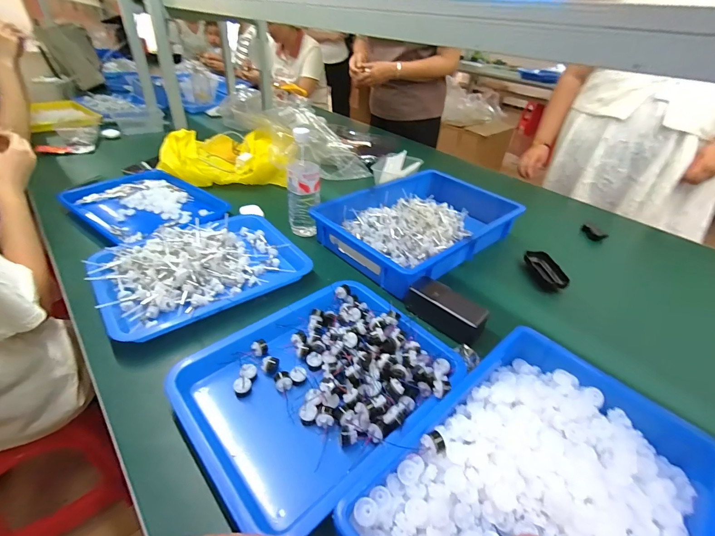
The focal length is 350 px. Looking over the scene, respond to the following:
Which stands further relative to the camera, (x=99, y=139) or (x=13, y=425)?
(x=99, y=139)

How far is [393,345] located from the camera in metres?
0.494

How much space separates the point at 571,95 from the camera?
3.850 ft

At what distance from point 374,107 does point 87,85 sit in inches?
64.79

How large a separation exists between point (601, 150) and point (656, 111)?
150 millimetres

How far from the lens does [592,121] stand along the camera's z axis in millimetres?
1037

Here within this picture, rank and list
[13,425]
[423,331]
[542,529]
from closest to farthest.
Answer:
[542,529]
[423,331]
[13,425]

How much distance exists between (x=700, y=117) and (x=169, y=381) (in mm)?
1333

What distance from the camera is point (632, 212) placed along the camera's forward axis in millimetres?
1026

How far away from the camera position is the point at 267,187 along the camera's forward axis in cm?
104.6

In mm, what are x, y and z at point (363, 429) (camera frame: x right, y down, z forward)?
(7, 191, 408)

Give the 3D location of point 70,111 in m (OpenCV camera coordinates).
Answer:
(-1.197, -0.654, 1.442)

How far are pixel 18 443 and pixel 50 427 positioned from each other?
0.059 metres

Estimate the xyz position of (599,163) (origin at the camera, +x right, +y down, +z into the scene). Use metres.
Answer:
(0.730, -0.316, 1.040)

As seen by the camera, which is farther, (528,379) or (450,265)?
(450,265)

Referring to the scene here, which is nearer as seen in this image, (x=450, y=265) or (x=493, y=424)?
(x=493, y=424)

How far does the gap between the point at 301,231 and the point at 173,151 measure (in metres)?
0.447

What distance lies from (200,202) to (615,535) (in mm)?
967

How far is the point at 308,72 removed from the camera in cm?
205.6

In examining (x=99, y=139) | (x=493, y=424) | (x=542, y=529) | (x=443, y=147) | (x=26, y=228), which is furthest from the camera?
(x=443, y=147)

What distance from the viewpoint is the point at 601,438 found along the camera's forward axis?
0.401m

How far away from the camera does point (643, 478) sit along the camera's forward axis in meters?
0.363

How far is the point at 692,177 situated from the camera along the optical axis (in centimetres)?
94.6
